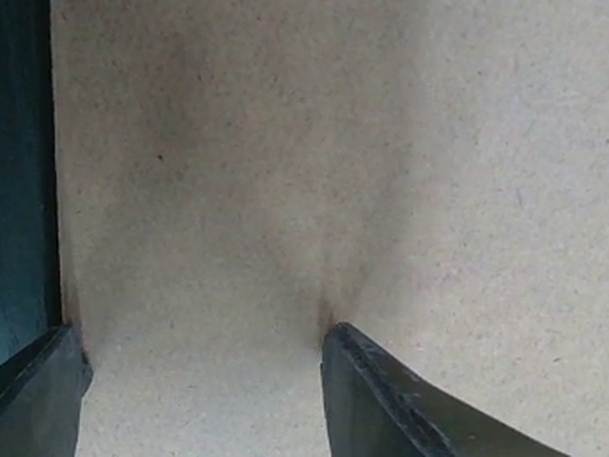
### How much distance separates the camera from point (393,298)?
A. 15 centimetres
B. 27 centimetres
A.

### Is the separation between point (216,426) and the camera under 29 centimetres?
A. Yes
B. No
A.

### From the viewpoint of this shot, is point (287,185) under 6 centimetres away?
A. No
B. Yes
A.

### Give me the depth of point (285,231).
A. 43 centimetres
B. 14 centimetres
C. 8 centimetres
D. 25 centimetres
B.

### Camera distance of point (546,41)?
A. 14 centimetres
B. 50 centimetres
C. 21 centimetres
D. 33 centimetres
A.

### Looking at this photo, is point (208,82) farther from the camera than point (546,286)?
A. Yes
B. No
B.

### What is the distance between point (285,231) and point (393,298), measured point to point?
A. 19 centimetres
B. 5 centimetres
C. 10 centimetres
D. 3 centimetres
D.

